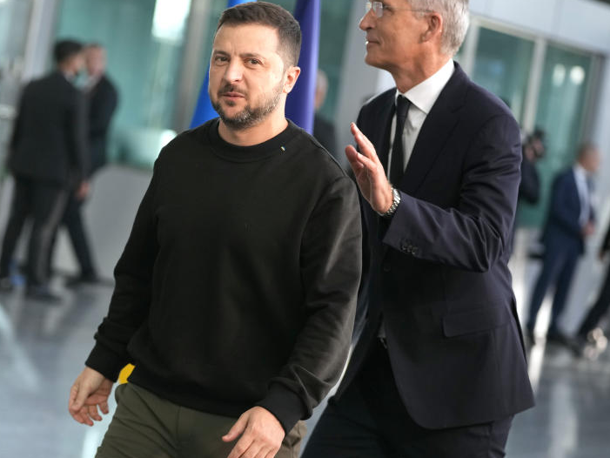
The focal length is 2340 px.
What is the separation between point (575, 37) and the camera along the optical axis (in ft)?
75.5

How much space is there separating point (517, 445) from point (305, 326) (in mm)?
7724

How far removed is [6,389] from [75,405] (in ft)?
21.0

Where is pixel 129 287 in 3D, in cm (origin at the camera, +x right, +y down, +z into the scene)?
(-35, 12, 466)

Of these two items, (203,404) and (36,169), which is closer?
(203,404)

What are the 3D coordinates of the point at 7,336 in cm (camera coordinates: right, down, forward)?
(-173, 63, 1361)

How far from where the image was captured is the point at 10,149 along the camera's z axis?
16699 millimetres

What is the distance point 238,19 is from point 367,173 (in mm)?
428

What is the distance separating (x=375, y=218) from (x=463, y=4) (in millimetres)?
567

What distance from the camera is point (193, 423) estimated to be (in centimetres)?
439

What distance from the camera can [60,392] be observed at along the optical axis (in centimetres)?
1123

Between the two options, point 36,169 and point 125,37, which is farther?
point 125,37

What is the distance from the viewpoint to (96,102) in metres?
18.1

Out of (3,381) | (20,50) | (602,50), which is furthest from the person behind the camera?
(602,50)

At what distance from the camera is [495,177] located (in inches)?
196

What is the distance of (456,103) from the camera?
17.0 ft

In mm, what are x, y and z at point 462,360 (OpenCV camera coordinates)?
(351, 294, 5223)

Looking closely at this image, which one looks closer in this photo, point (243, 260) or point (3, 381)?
point (243, 260)

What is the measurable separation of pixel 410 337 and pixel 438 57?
2.08 ft

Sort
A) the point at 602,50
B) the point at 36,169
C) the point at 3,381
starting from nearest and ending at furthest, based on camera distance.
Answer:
the point at 3,381
the point at 36,169
the point at 602,50

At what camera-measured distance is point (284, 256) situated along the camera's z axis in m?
4.33

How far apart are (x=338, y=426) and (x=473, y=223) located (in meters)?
0.95

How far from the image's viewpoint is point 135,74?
20666mm
